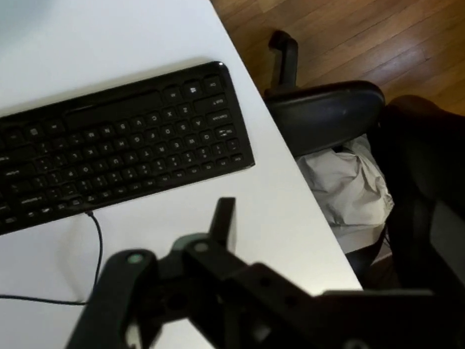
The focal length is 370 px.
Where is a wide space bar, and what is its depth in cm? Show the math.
Pixel: (135, 106)
Opposite edges: (66, 123), (160, 99)
Span in the image = sqrt((160 - 66)^2 + (123 - 99)^2) = 97 px
Physical span: about 11.1 cm
Depth = focal length * physical span / span in the image = 370 * 11.1 / 97 = 42.3 cm
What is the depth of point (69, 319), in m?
0.556
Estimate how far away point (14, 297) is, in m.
0.522
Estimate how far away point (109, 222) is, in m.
0.494
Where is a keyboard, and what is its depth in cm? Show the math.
Pixel: (88, 152)
Opposite edges: (69, 99), (98, 207)
Span in the image = sqrt((98 - 69)^2 + (207 - 99)^2) = 112 px
Physical span: about 13.6 cm
Depth = focal length * physical span / span in the image = 370 * 13.6 / 112 = 44.9 cm
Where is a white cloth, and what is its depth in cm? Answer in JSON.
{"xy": [341, 173], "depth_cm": 70.2}
